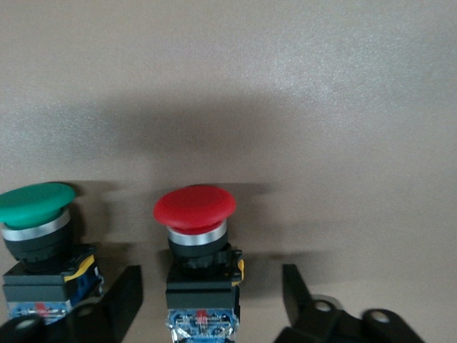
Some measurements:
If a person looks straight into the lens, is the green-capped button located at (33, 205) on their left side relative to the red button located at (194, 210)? no
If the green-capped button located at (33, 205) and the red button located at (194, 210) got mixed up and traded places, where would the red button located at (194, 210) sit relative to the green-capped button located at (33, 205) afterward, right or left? left
